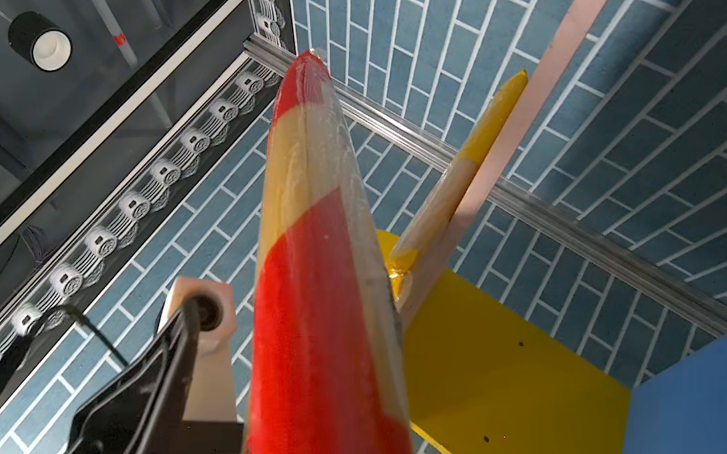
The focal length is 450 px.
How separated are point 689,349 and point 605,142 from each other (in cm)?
33.9

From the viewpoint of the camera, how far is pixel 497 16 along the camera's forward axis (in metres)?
0.564

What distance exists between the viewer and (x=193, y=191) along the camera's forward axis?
774mm

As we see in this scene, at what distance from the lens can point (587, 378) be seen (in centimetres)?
58.7

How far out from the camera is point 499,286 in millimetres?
761

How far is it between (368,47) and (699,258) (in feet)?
1.799

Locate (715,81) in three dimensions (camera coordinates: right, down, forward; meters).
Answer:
(0.346, -0.140, 0.497)

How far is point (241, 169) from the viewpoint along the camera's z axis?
2.615 ft

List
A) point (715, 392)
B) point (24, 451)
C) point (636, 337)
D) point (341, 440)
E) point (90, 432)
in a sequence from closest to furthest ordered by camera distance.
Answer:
point (341, 440) → point (90, 432) → point (715, 392) → point (24, 451) → point (636, 337)

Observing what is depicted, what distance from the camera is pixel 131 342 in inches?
26.53

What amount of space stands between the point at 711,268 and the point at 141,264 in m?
0.846

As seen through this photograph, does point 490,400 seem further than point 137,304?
No

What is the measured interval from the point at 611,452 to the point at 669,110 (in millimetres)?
355

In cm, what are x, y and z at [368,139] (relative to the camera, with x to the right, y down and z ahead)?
(0.4, -15.2, 84.2)

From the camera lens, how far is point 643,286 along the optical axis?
771 mm

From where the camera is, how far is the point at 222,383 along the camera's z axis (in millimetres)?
179

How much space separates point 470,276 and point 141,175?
0.593 meters

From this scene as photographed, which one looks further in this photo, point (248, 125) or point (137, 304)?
point (248, 125)

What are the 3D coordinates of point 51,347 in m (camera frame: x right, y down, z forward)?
(-0.487, 0.177, 0.663)

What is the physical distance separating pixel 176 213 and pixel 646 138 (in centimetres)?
68.9

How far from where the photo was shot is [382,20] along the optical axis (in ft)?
2.190

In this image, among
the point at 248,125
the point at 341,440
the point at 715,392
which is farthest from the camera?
the point at 248,125

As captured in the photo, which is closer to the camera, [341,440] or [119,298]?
[341,440]
